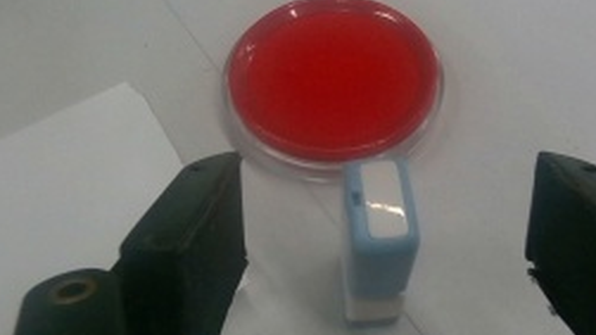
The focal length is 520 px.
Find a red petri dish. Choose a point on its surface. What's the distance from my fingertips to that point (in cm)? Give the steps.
Where the fingertips would meet: at (381, 191), depth: about 11.2 cm
Red petri dish: at (333, 65), depth: about 19.0 cm
Ahead = object depth - fingertip depth = 19.0 - 11.2 = 7.8 cm
Right of the fingertips: about -1.2 cm
Down from the fingertips: about -4.2 cm
Straight-line distance = sqrt(ahead^2 + right^2 + down^2) = sqrt(7.8^2 + (-1.2)^2 + (-4.2)^2) = 8.9 cm
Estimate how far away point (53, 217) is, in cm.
17.3
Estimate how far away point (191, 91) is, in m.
0.201
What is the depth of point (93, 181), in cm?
18.0
